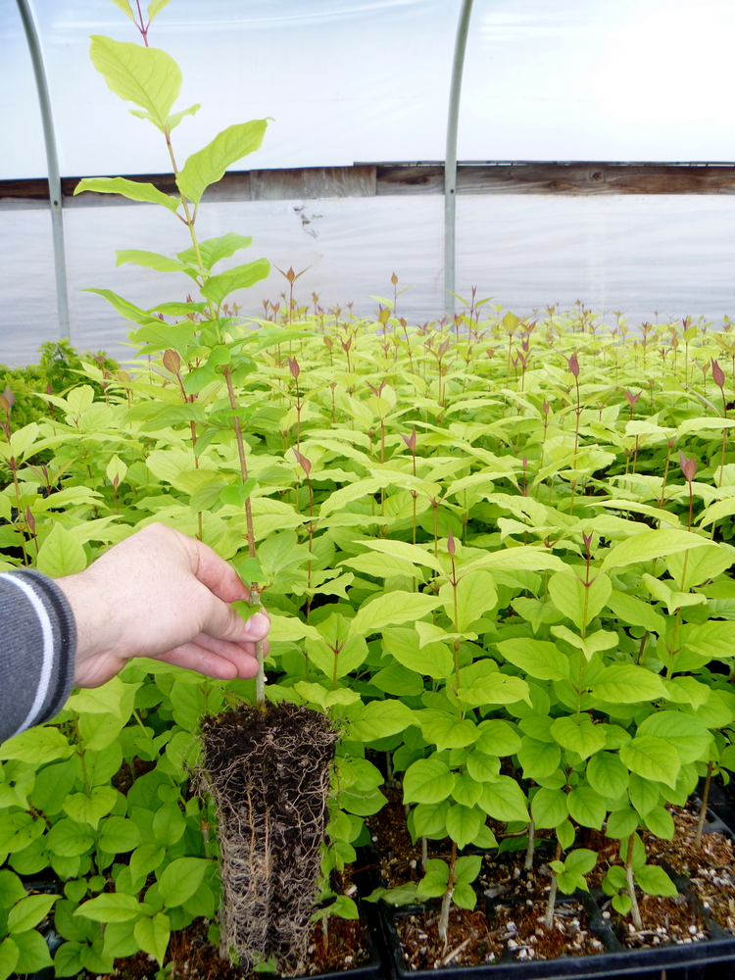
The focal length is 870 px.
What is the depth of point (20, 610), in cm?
37.8
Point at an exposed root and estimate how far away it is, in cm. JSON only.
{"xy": [269, 826], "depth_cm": 45.7}
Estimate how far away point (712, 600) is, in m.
0.575
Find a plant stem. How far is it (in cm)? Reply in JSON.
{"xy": [704, 807], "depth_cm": 62.5}
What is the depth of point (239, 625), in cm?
46.8
